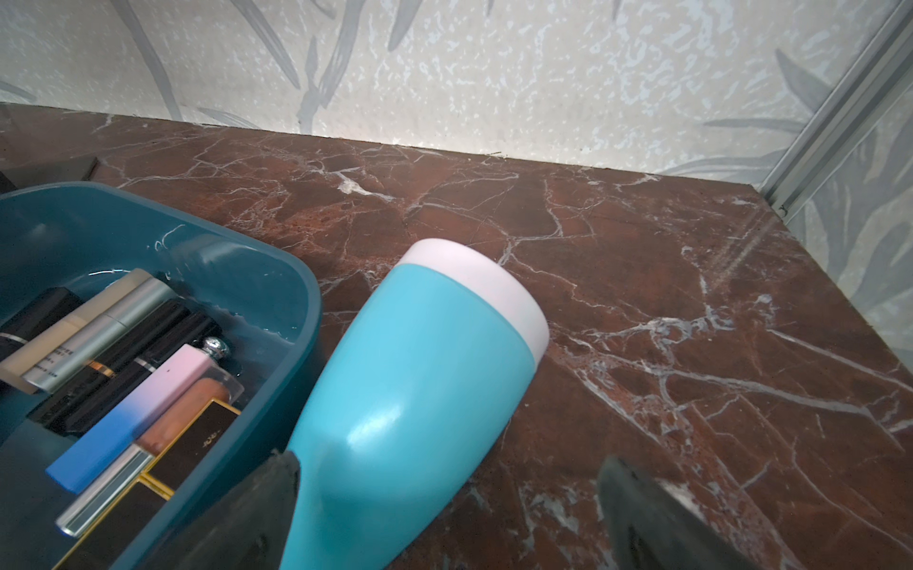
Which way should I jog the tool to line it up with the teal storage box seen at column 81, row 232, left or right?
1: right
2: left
2
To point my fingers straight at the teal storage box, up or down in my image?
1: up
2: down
1
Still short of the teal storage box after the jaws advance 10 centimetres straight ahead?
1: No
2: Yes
2
